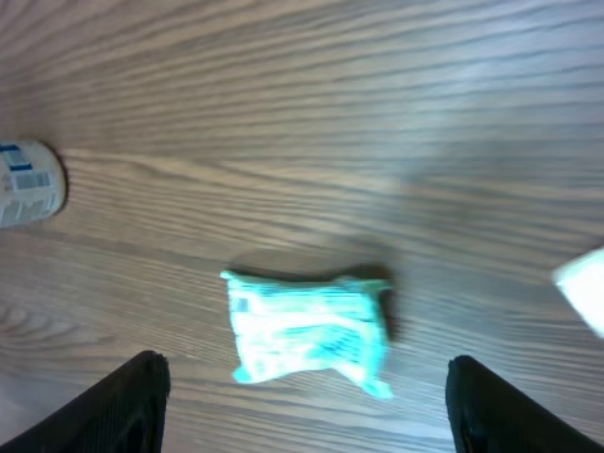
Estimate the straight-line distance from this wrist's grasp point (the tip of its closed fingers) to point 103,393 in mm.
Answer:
45

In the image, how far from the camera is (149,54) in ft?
0.941

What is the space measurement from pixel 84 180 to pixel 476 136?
0.979 feet

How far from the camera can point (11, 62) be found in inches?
13.48

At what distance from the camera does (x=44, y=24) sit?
1.047ft

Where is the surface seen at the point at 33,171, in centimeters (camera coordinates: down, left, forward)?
(-4.2, 20.6, 31.8)

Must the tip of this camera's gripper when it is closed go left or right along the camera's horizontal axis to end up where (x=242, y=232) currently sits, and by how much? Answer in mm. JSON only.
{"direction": "left", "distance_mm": 45}

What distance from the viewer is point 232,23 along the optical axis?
257mm

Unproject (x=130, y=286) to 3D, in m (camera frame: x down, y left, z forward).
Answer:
(0.050, 0.143, 0.345)

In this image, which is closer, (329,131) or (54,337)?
(329,131)

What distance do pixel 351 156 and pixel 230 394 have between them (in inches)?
8.38

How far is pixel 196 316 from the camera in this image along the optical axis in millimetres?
323

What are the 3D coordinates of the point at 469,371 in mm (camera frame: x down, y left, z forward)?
(30, -35, 84)

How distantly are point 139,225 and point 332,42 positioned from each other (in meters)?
0.202

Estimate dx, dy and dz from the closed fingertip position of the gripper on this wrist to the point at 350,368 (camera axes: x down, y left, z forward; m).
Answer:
(0.049, -0.026, 0.145)

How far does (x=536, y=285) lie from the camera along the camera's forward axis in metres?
0.219

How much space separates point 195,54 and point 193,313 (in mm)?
191

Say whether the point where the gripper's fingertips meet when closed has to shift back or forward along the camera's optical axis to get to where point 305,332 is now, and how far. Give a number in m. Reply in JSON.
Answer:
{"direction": "forward", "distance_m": 0.160}

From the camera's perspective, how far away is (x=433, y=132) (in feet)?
0.734

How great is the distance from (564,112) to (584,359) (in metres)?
0.134

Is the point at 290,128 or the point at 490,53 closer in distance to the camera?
the point at 490,53

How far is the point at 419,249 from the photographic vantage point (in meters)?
0.241

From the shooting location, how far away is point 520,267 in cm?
22.1

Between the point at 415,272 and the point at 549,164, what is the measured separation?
93 millimetres

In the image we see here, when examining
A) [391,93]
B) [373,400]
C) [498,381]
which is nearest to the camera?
[498,381]

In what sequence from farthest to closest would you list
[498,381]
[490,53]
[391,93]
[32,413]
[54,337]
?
1. [32,413]
2. [54,337]
3. [391,93]
4. [490,53]
5. [498,381]
